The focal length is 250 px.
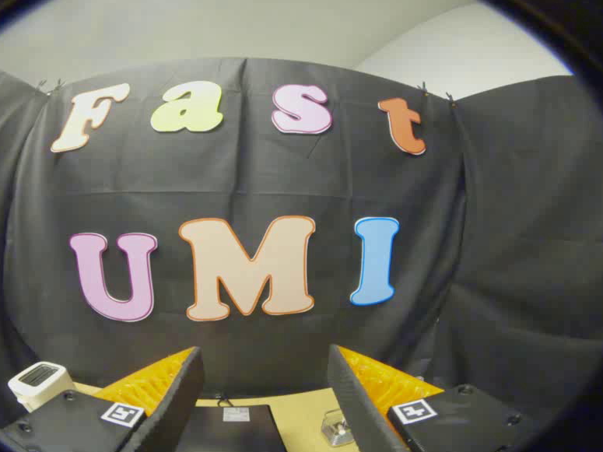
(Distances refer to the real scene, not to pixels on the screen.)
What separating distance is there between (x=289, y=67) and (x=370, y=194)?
0.62 m

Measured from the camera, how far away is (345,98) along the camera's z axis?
812mm

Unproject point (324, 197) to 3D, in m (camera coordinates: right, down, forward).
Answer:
(0.067, -0.098, 0.747)

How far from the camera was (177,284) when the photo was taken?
620 millimetres

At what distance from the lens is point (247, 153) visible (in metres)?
0.70

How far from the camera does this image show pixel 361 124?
0.81 meters

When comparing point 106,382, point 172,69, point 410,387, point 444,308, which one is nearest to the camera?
point 410,387

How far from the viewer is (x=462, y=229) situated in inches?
34.30

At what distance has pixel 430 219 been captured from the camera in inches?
33.54

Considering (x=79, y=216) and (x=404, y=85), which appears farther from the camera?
(x=404, y=85)

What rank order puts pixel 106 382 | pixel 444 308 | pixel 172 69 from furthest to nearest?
pixel 444 308, pixel 172 69, pixel 106 382

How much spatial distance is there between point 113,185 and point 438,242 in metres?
1.08

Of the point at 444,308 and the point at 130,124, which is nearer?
the point at 130,124

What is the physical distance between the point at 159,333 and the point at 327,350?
0.52 m

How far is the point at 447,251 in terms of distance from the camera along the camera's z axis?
33.96 inches

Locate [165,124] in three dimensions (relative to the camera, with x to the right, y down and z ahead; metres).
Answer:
(-0.409, -0.381, 0.659)

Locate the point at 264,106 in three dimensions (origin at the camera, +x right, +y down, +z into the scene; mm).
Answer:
(-106, -442, 731)

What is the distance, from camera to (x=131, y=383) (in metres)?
0.07

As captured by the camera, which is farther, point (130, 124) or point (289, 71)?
point (289, 71)

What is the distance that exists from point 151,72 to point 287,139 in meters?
0.62

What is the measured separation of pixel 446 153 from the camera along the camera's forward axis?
0.91 metres

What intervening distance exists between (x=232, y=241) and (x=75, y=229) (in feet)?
1.66

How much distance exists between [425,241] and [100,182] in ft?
3.57
